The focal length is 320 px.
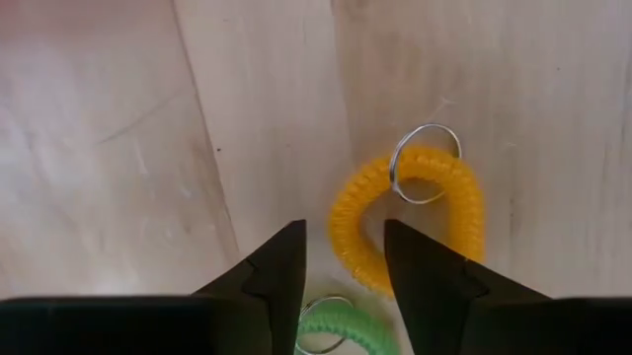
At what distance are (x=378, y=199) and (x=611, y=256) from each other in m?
0.076

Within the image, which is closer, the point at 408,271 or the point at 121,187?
the point at 408,271

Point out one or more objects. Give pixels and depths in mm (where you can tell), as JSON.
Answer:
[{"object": "green coil", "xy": [331, 323], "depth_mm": 111}, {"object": "metal ring", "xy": [394, 176]}]

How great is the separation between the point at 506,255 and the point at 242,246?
3.50 inches

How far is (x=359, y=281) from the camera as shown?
10.8cm

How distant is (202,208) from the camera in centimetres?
11.1

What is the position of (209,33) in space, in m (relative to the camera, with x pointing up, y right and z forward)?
(0.044, -0.032, 0.094)

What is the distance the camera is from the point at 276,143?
0.333 ft

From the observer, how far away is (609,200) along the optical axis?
3.75 inches

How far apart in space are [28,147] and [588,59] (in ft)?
0.588

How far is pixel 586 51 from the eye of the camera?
3.35 inches

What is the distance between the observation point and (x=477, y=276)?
0.066 meters

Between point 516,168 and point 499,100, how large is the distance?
0.021 metres

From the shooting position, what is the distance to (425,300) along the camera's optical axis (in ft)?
0.247

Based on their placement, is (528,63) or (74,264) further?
(74,264)

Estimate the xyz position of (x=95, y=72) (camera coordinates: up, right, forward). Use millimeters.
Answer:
(35, -72, 102)

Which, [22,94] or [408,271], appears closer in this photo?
[408,271]

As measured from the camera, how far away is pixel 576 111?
0.294 ft
